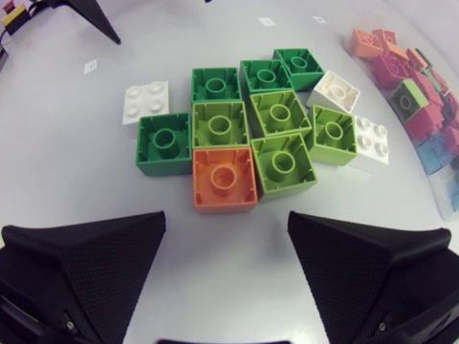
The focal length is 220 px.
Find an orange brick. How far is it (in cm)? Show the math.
Pixel: (222, 179)
Edge pixels: (223, 147), (226, 211)
Size in the image = sqrt((226 - 223)**2 + (211 - 147)**2) = 64 px
Real size ~ 3.4 cm
Distance from the camera = focal length * real size / size in the image = 220 * 3.4 / 64 = 11.7 cm
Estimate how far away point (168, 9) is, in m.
0.219
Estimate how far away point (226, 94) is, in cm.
14.5
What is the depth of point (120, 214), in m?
0.121
